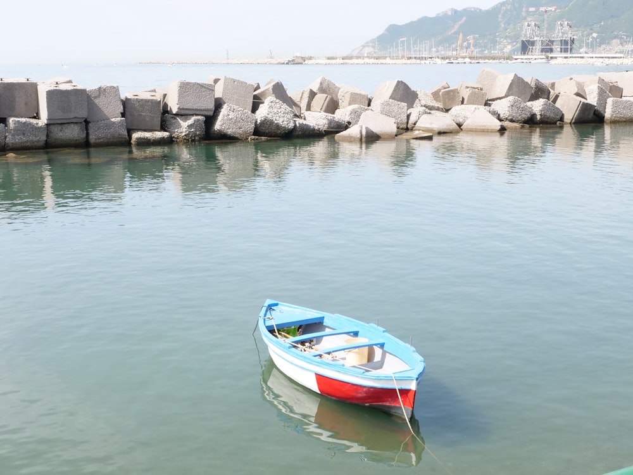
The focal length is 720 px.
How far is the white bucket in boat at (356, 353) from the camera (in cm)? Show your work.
Opposite edges: (356, 337), (356, 365)
Physical size ≈ 30.6 cm
Apparent size = 365 - 337 = 28 px
Distance from the camera = focal length · physical size / apparent size = 720 · 30.6 / 28 = 786.9 cm
